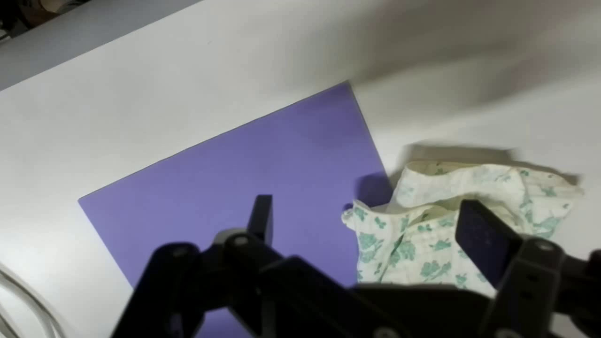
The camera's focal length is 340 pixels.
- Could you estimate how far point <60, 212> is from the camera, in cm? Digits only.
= 31.6
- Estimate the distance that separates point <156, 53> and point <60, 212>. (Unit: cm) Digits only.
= 17.7
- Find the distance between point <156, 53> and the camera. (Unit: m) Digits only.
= 0.262
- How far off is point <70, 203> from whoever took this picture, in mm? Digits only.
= 311
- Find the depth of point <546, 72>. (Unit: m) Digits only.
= 0.231
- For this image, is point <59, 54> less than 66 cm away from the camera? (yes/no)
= Yes.
